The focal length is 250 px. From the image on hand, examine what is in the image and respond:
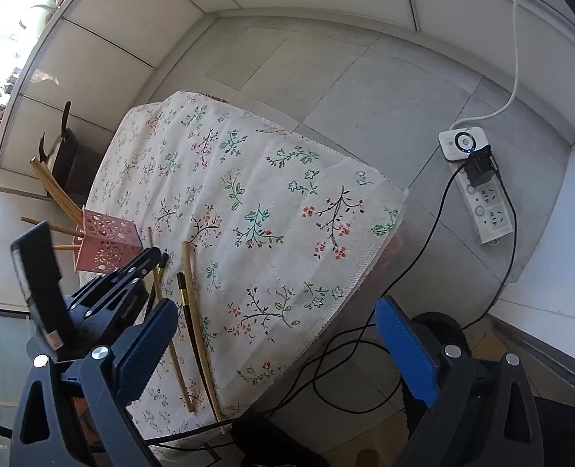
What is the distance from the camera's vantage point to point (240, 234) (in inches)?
9.51

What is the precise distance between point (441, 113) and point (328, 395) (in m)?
0.62

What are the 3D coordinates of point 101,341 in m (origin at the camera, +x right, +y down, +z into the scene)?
(-0.117, 0.070, 0.113)

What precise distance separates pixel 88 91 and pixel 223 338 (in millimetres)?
1293

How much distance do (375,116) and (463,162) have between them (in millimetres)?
215

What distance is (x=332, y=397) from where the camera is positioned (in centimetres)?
41.0

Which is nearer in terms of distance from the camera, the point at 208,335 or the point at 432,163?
the point at 208,335

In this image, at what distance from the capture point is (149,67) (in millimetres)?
895

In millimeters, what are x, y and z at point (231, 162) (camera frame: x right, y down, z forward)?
(-61, -79, 261)

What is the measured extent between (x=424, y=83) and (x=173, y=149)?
1.744 ft

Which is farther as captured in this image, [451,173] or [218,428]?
[451,173]

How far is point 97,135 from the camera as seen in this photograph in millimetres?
930

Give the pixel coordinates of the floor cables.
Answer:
[361, 368]

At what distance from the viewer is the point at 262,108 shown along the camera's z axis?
0.62 metres

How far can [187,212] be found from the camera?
0.947ft

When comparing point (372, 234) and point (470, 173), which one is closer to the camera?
point (372, 234)

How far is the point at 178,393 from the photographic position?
0.26m

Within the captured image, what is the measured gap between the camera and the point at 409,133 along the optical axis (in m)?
0.42
